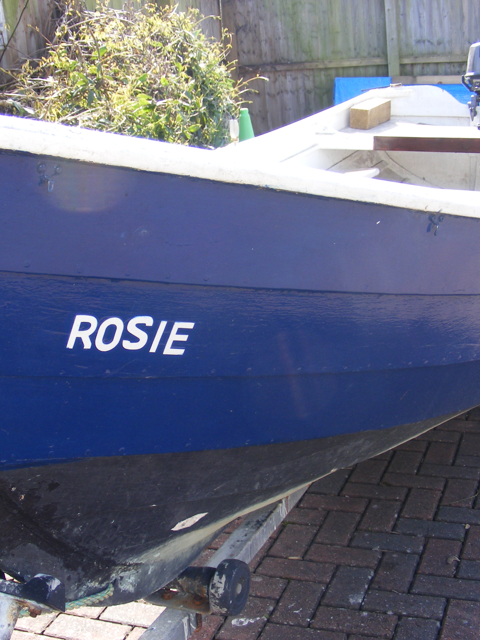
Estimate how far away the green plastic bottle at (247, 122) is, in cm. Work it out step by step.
Edges: (240, 108), (247, 139)
True size: about 30.6 cm
Apparent size = sqrt((247 - 240)^2 + (139 - 108)^2) = 32 px
Focal length: about 720 px
Distance from the camera = focal length * true size / apparent size = 720 * 30.6 / 32 = 688.5 cm
